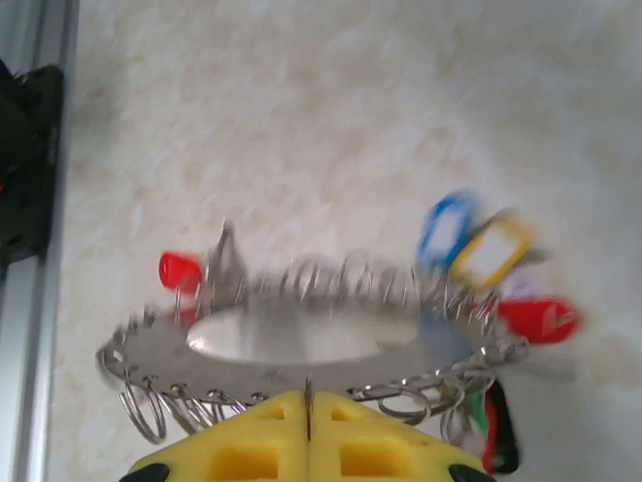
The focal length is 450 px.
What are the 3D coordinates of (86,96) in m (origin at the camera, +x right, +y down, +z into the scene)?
(-0.199, -0.122, 0.372)

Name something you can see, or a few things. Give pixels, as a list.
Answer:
- keyring (320, 339)

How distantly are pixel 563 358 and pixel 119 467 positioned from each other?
221 mm

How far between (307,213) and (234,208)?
0.162ft

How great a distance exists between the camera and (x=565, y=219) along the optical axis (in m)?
0.237

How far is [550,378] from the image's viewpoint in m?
0.201

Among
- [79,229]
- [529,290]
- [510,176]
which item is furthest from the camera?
[79,229]

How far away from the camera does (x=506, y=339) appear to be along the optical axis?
20.9 cm

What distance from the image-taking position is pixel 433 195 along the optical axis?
26.0cm

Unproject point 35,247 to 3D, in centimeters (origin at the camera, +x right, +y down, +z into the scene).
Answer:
(-19.3, 0.5, 29.3)

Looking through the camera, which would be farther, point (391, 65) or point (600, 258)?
point (391, 65)

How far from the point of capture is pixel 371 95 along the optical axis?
308mm

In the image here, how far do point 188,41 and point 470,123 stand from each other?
0.824 ft

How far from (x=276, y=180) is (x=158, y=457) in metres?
0.233

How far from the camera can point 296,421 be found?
76 mm

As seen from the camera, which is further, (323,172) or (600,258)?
(323,172)

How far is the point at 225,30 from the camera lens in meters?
0.380

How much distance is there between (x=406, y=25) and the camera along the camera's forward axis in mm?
336
